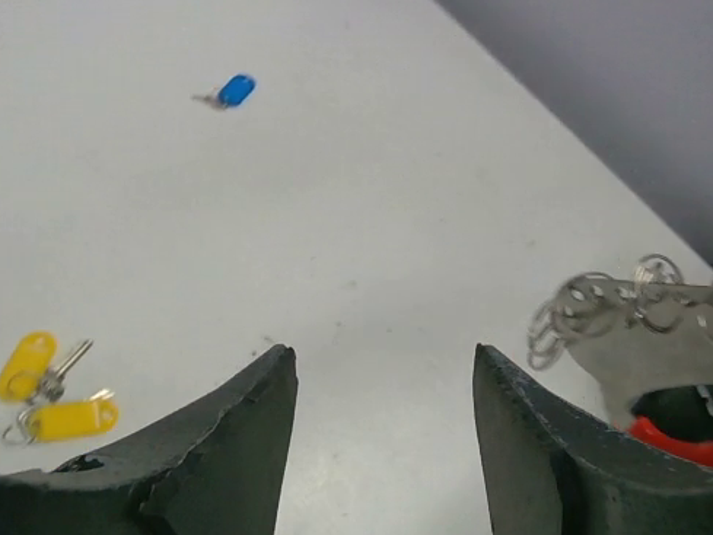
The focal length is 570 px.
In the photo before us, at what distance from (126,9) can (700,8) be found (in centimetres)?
58.9

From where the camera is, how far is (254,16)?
626mm

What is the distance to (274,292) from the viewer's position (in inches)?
17.90

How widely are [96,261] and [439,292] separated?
27.6 cm

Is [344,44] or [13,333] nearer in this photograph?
[13,333]

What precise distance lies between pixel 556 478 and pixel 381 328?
1.293 feet

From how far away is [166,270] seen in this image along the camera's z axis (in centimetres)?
43.7

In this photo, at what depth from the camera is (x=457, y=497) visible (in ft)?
1.341

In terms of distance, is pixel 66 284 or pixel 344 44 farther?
pixel 344 44

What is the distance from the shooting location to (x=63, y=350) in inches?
15.05

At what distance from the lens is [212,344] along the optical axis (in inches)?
16.36

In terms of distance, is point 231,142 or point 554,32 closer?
point 231,142

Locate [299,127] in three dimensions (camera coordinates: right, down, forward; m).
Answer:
(-0.054, -0.134, 0.559)

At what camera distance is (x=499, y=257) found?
0.550m

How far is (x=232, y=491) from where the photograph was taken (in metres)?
0.088

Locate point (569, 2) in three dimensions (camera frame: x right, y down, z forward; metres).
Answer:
(0.259, -0.323, 0.688)

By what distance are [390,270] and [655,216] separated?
37.7cm
